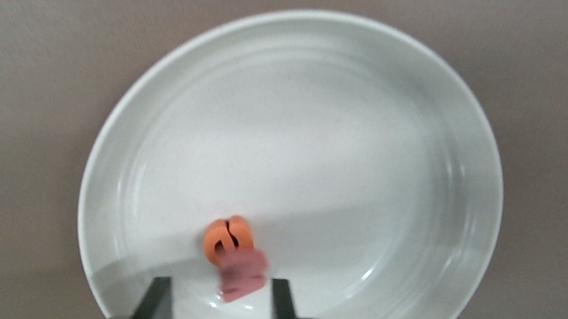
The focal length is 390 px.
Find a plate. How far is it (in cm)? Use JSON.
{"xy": [314, 123], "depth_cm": 18.6}
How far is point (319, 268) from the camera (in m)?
0.209
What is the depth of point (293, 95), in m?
0.180
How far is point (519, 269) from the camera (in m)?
0.225
